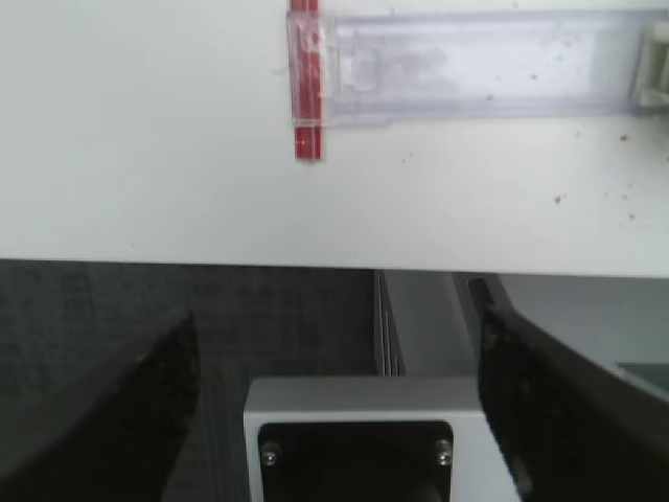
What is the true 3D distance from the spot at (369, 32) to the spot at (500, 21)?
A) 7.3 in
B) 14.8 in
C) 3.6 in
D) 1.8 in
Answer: D)
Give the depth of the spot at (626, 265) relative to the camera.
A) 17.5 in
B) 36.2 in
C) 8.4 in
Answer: C)
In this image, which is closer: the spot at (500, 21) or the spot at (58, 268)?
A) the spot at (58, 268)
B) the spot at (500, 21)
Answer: B)
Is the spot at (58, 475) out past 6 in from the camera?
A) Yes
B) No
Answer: B)
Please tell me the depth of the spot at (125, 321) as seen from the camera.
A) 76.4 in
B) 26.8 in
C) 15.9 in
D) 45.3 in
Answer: D)
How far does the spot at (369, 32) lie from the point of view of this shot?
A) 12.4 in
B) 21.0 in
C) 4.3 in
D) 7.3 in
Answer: D)
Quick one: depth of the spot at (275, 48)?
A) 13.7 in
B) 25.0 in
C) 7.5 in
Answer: C)
